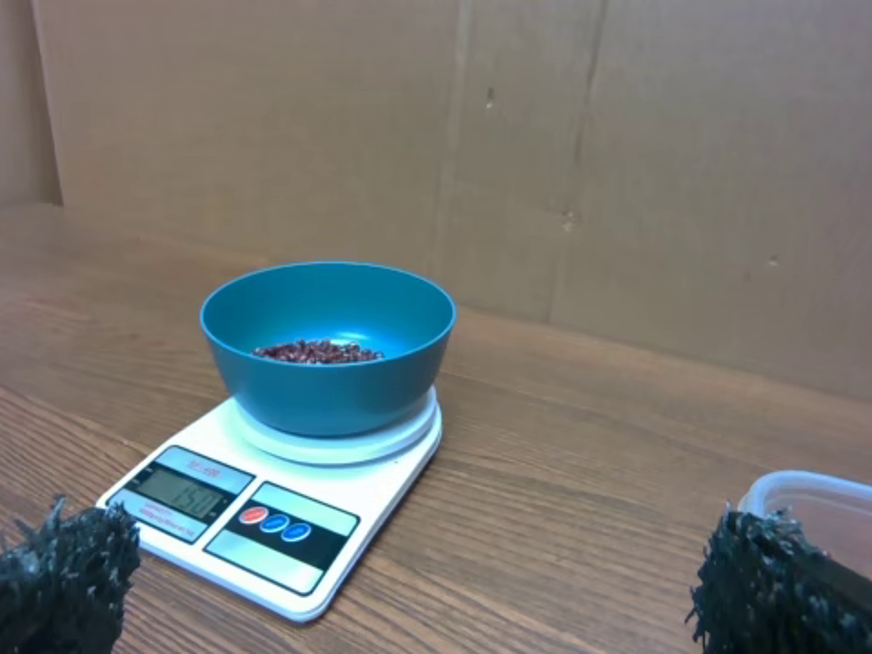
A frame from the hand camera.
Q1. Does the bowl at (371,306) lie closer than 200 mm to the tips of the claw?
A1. No

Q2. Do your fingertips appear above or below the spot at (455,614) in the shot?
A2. Above

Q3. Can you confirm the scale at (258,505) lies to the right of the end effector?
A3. No

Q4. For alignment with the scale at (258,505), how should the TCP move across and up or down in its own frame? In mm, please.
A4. 97 mm left and 163 mm down

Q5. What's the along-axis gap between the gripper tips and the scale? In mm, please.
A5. 191 mm

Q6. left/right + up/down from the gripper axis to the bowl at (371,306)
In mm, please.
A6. 46 mm left and 111 mm down

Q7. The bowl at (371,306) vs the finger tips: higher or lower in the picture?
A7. Higher

